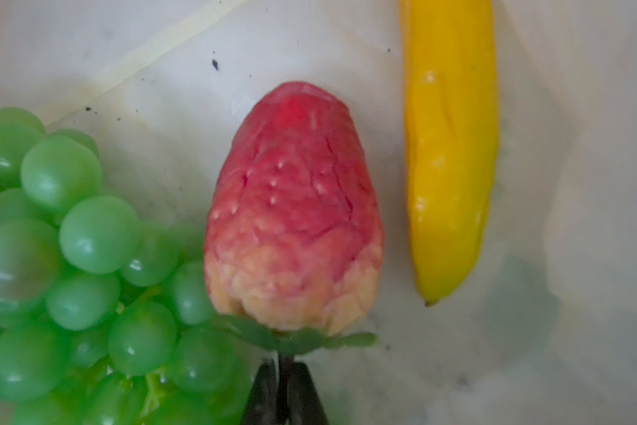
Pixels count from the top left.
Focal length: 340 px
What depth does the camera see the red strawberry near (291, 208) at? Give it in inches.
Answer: 3.4 inches
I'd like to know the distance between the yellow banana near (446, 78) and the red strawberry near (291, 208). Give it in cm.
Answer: 5.9 centimeters
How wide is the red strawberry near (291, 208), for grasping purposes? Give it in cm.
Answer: 4.7 centimeters
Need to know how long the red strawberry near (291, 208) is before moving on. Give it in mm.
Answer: 67 millimeters
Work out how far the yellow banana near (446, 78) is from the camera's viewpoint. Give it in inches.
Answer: 3.9 inches
